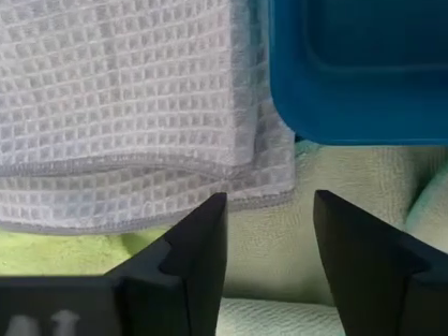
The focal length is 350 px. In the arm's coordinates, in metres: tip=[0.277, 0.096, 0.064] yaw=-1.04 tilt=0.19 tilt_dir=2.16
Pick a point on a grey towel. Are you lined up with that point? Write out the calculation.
Grey towel: pixel (84, 68)
Going straight down, the gripper lands at: (281, 150)
Error right in the picture: about -0.094 m
Error up in the picture: about 0.033 m
Picture right, in the arm's axes = (cos(yaw), sin(yaw)) = (cos(-1.04), sin(-1.04)) = (0.506, -0.862)
Picture up, in the arm's axes = (-sin(yaw), cos(yaw)) = (0.862, 0.506)
Move = error right * picture right + error up * picture up = -0.094 * (0.506, -0.862) + 0.033 * (0.862, 0.506) = (-0.019, 0.098) m
Goal = tip + move = (0.277, 0.096) + (-0.019, 0.098) = (0.258, 0.194) m
Distance to move = sqrt((-0.019)^2 + 0.098^2) = 0.100 m
Lined up (within 0.02 m)? 0.100 >= 0.02, so no
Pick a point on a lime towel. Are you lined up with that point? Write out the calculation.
Lime towel: pixel (51, 250)
Going straight down, the gripper lands at: (281, 150)
Error right in the picture: about -0.151 m
Error up in the picture: about -0.091 m
Picture right, in the arm's axes = (cos(yaw), sin(yaw)) = (cos(-1.04), sin(-1.04)) = (0.506, -0.862)
Picture up, in the arm's axes = (-sin(yaw), cos(yaw)) = (0.862, 0.506)
Move = error right * picture right + error up * picture up = -0.151 * (0.506, -0.862) + (-0.091) * (0.862, 0.506) = (-0.155, 0.084) m
Goal = tip + move = (0.277, 0.096) + (-0.155, 0.084) = (0.122, 0.180) m
Distance to move = sqrt((-0.155)^2 + 0.084^2) = 0.176 m
Lined up (within 0.02 m)? 0.176 >= 0.02, so no
